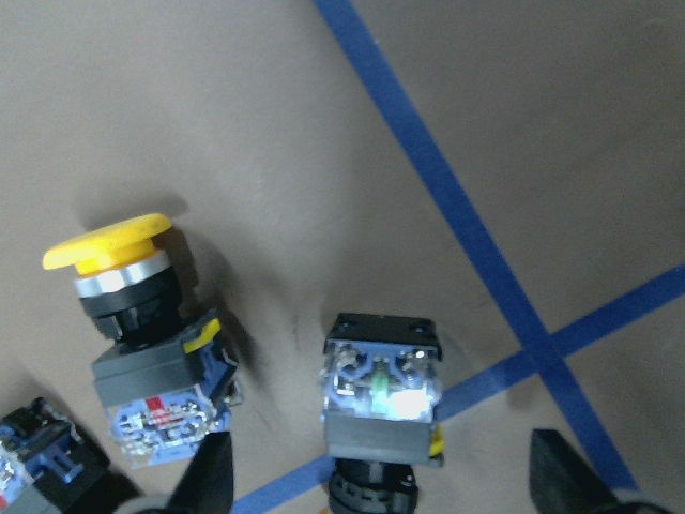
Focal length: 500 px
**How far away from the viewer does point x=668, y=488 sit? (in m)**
0.177 m, roughly.

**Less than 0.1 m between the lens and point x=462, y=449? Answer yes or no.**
no

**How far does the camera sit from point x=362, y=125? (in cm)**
Looks like 16.2 cm.

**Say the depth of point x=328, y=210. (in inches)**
6.6 in, roughly.

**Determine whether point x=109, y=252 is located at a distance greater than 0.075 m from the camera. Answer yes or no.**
yes

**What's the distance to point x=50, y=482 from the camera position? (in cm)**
Around 17.1 cm.

